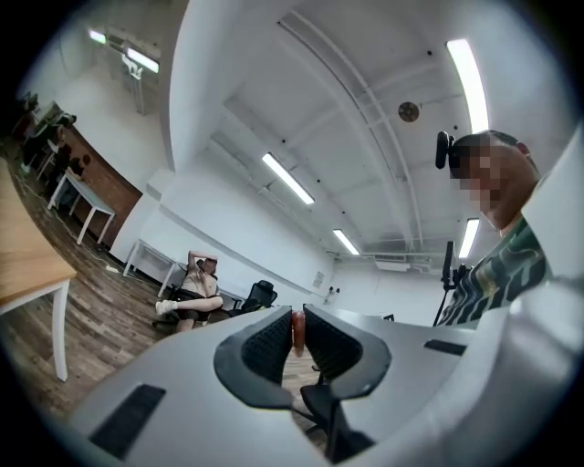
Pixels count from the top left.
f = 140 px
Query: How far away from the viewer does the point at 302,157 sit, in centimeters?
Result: About 248.7 cm from the camera.
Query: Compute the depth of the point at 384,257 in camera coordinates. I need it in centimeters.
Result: Its depth is about 358.5 cm.
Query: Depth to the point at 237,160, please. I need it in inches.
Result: It's roughly 106.7 in from the lens.
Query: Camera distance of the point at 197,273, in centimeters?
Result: The point at 197,273 sits about 173.2 cm away.
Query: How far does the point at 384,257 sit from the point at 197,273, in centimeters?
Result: About 444.8 cm.
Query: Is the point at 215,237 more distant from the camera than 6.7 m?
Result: No.
